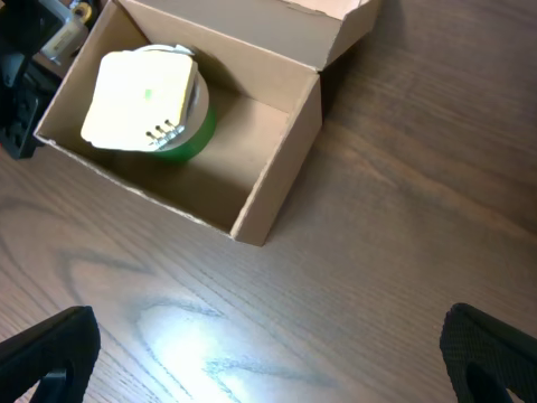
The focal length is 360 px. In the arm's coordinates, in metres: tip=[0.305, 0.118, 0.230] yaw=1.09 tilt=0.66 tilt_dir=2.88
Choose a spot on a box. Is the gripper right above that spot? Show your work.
Box: at (264, 43)
Spot straight below the gripper: (313, 295)
Gap right in the image: about -0.027 m
Gap up in the image: about 0.186 m
Image right, in the arm's axes = (cos(yaw), sin(yaw)) = (cos(1.09), sin(1.09)) = (0.462, 0.887)
Image up, in the arm's axes = (-sin(yaw), cos(yaw)) = (-0.887, 0.462)
Move = gap right * image right + gap up * image up = -0.027 * (0.462, 0.887) + 0.186 * (-0.887, 0.462) = (-0.177, 0.062) m
Goal = tip + move = (0.305, 0.118) + (-0.177, 0.062) = (0.128, 0.180) m
Distance to move = sqrt((-0.177)^2 + 0.062^2) = 0.188 m
Lined up (within 0.02 m)? 0.188 >= 0.02, so no
